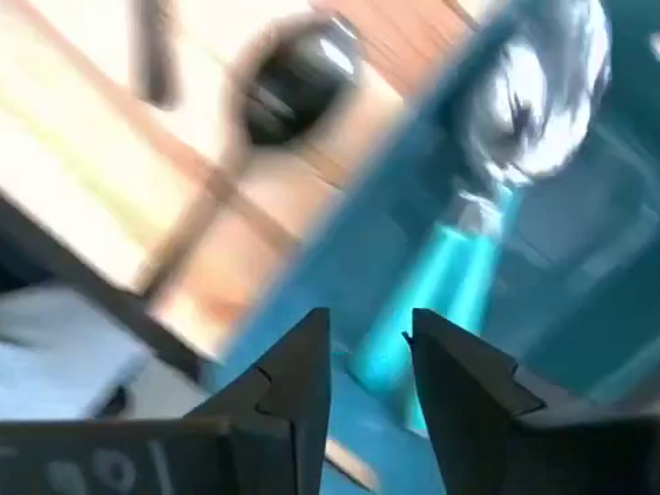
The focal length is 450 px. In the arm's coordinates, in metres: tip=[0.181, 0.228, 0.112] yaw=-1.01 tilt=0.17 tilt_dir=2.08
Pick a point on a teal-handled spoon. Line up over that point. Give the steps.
Teal-handled spoon: pixel (499, 179)
Spot straight below the gripper: (397, 202)
Offset right in the picture ≈ 0.042 m
Offset up in the picture ≈ 0.018 m
Picture right, in the arm's axes = (cos(yaw), sin(yaw)) = (cos(-1.01), sin(-1.01)) = (0.532, -0.847)
Picture up, in the arm's axes = (-sin(yaw), cos(yaw)) = (0.847, 0.532)
Move = offset right · picture right + offset up · picture up = 0.042 · (0.532, -0.847) + 0.018 · (0.847, 0.532) = (0.038, -0.026) m
Target = tip + move = (0.181, 0.228) + (0.038, -0.026) = (0.219, 0.202) m
Length of the move = √(0.038² + (-0.026)²) = 0.046 m
Lined up before the move (within 0.02 m)? 0.046 ≥ 0.02, so no
